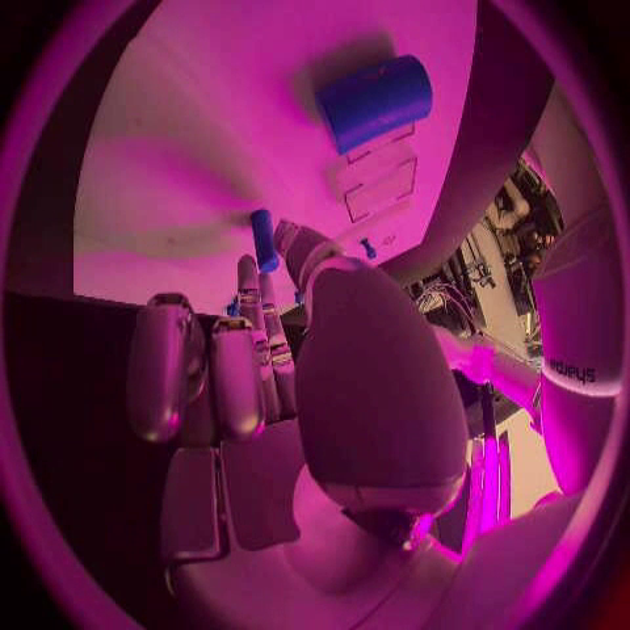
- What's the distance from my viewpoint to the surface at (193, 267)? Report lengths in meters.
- 0.161 meters
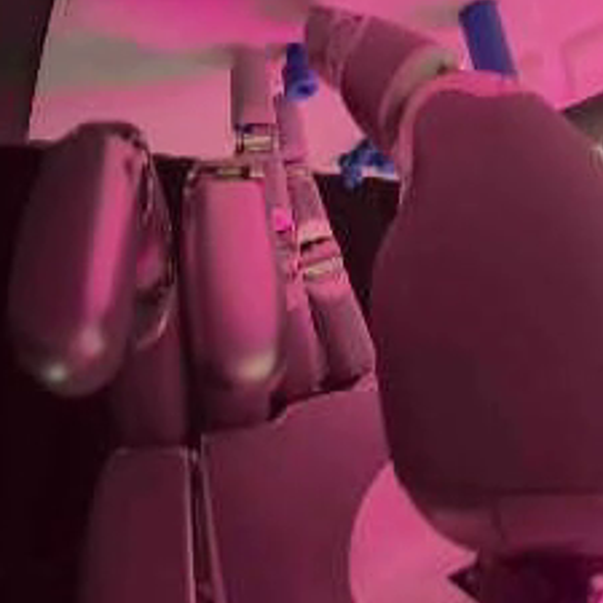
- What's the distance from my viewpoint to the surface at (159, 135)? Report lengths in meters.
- 0.185 meters
